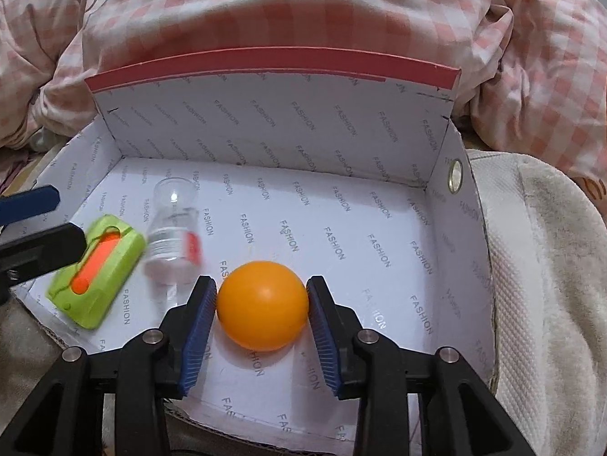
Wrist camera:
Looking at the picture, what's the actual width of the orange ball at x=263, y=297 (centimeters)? 3.7 cm.
